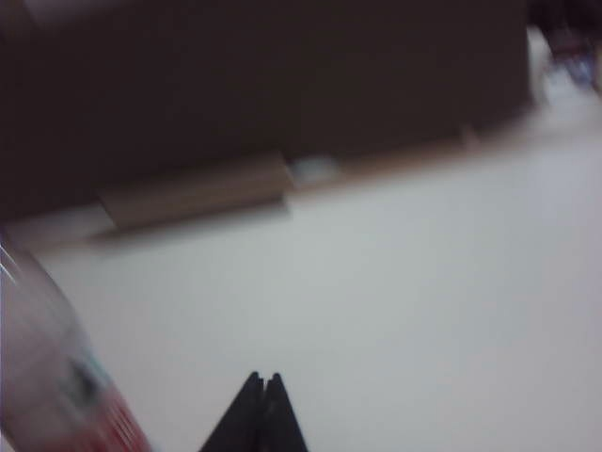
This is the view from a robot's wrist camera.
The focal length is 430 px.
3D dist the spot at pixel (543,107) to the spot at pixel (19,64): 94 centimeters
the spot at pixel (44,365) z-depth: 24 centimeters
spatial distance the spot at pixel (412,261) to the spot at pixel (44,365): 34 centimeters
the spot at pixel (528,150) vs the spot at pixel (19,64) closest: the spot at pixel (528,150)
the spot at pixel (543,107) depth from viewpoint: 79 centimeters
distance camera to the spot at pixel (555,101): 82 centimeters
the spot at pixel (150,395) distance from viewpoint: 38 centimeters
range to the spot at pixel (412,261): 46 centimeters
